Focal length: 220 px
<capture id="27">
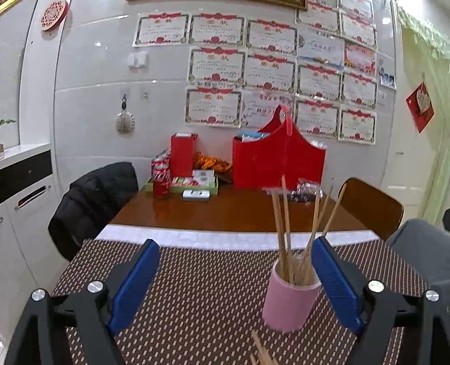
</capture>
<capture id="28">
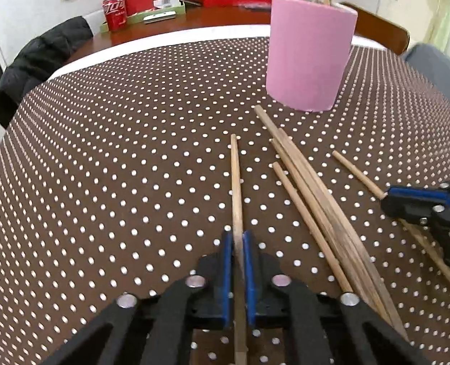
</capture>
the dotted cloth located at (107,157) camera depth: 164 mm
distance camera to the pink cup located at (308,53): 152 mm
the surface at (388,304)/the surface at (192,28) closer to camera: the surface at (388,304)
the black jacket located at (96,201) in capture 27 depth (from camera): 629 mm
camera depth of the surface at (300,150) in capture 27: 886 mm
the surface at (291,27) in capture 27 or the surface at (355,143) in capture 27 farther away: the surface at (355,143) in capture 27
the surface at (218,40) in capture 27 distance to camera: 910 mm
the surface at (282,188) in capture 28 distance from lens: 145 mm
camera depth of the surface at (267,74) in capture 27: 972 mm
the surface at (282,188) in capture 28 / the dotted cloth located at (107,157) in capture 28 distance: 139 mm
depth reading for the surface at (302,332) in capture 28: 50 mm
